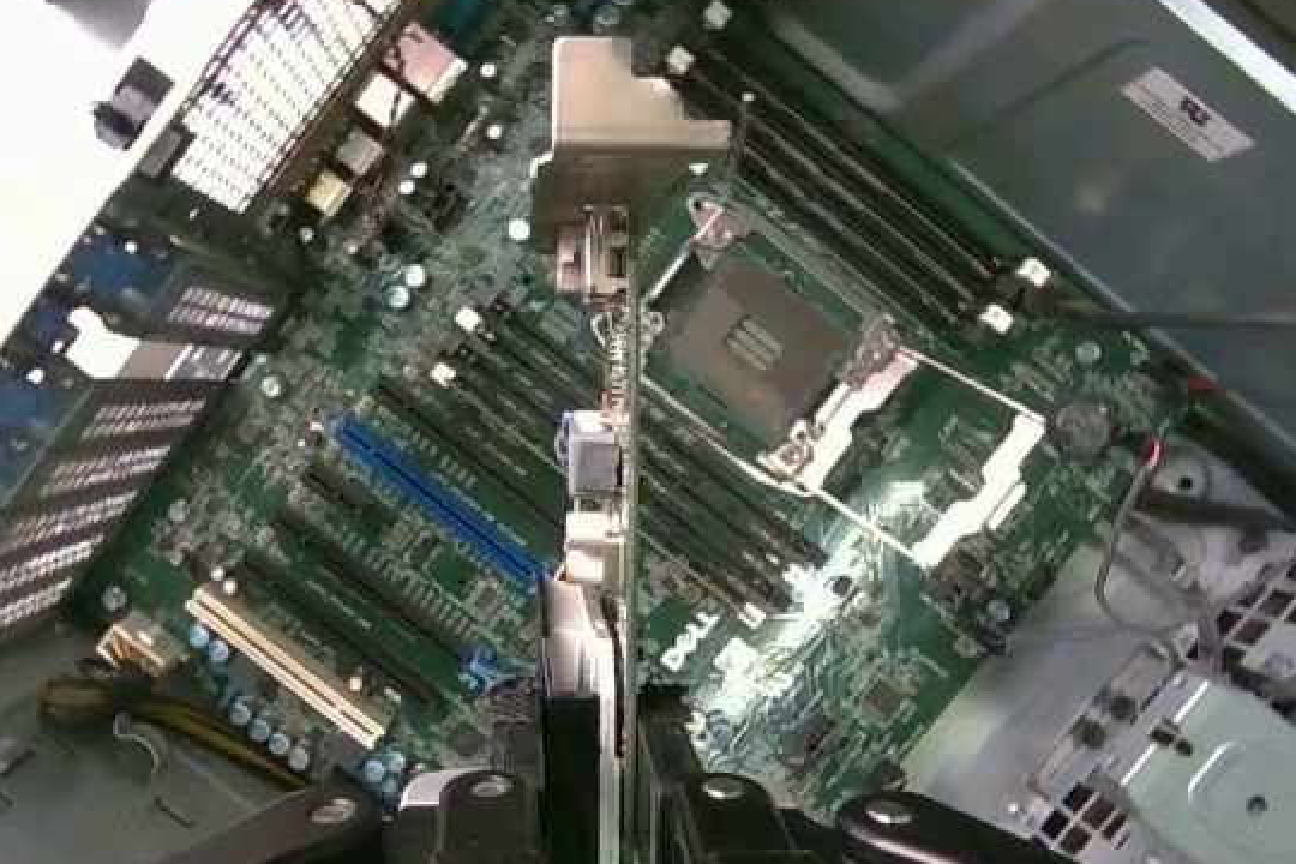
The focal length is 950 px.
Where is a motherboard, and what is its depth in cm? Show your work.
Position in the image: (879, 450)
Edges: (276, 209), (945, 704)
Apparent size = sqrt((945 - 276)**2 + (704 - 209)**2) = 832 px
Actual size ~ 30.1 cm
Depth = focal length * actual size / apparent size = 950 * 30.1 / 832 = 34.4 cm
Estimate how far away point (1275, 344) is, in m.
0.289
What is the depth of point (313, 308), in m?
0.346
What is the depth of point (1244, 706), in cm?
26.9
